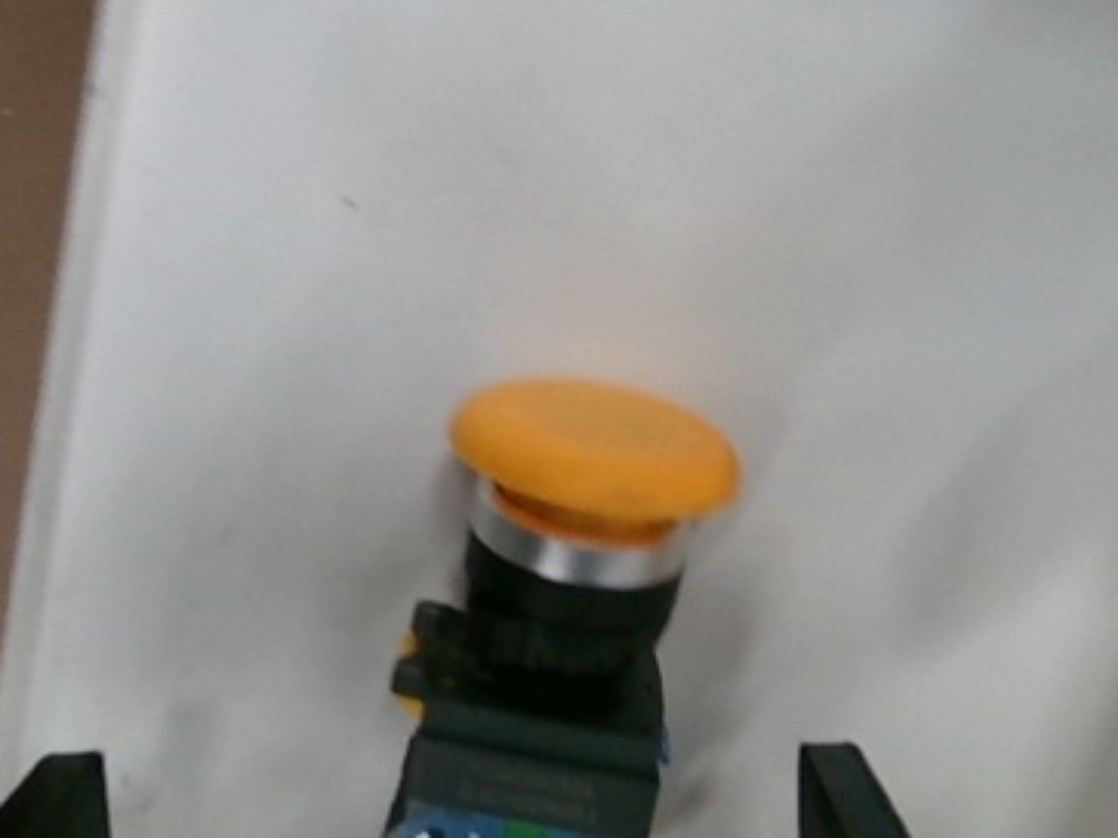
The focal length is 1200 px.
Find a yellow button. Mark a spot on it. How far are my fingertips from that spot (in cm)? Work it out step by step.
Where the fingertips would meet: at (455, 771), depth ≈ 16.4 cm
Yellow button: at (592, 457), depth ≈ 15.7 cm
Forward = object depth − fingertip depth = 15.7 − 16.4 = -0.7 cm
Right of the fingertips ≈ 1.9 cm
Down from the fingertips ≈ -4.4 cm
Straight-line distance = √(forward² + right² + down²) = √((-0.7)² + 1.9² + (-4.4)²) = 4.8 cm
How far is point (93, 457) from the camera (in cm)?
19.3
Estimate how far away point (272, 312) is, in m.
0.19
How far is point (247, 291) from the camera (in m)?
0.19
